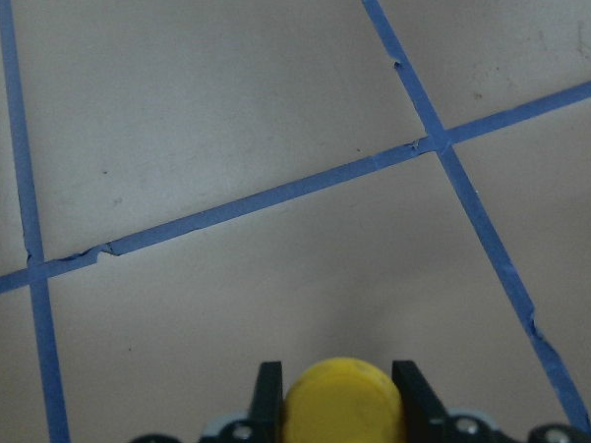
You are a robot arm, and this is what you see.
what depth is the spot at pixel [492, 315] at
about 0.229 m
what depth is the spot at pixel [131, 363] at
about 0.239 m
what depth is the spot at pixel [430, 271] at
about 0.239 m
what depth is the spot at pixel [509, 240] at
about 0.241 m
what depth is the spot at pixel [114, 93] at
about 0.298 m
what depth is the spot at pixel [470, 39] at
about 0.286 m
